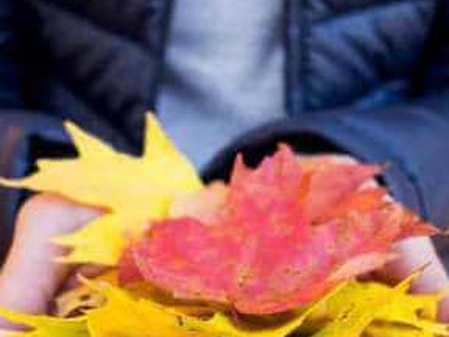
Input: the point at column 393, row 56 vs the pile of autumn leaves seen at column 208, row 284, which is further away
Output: the point at column 393, row 56
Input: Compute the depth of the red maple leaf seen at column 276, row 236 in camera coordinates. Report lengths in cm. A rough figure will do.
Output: ~57 centimeters
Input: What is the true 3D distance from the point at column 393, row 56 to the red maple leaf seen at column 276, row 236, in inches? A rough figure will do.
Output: ~8 inches
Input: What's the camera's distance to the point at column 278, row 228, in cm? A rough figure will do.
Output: ~57 centimeters
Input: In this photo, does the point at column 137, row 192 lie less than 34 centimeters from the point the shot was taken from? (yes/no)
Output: no
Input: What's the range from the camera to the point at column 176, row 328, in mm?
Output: ~517 millimeters
